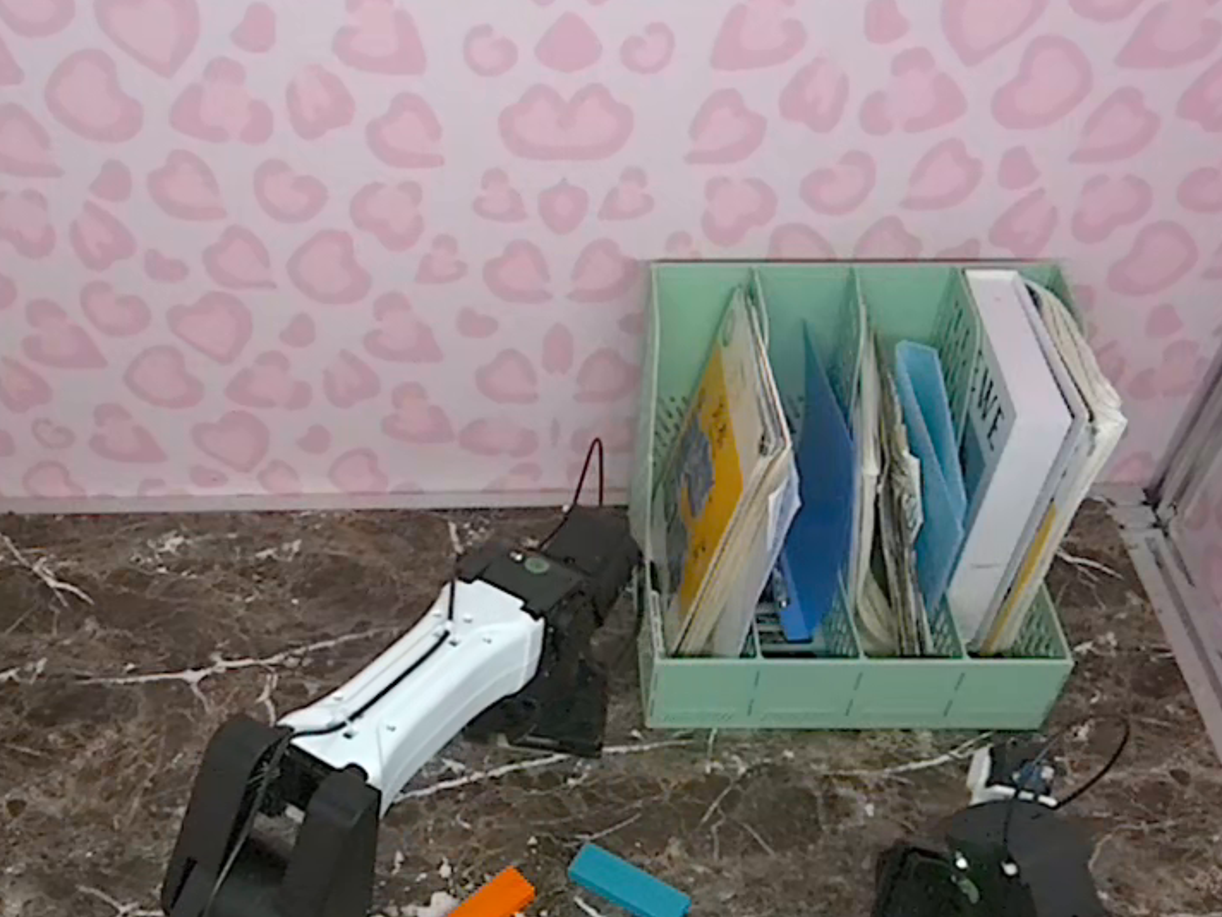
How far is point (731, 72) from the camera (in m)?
0.96
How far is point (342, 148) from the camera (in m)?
1.00
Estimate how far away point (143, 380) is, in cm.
116.8
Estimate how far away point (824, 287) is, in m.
1.04
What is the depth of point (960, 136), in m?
1.00
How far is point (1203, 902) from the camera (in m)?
0.97
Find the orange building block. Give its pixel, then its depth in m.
(479, 914), 0.960 m
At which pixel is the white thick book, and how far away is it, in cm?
(1015, 469), 94.8 cm
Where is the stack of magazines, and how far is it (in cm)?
(886, 478), 92.7 cm
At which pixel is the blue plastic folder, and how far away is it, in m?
(819, 534), 0.985 m
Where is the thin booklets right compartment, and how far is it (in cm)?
(1087, 370), 95.1 cm
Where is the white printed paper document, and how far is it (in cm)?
(740, 502), 95.1 cm
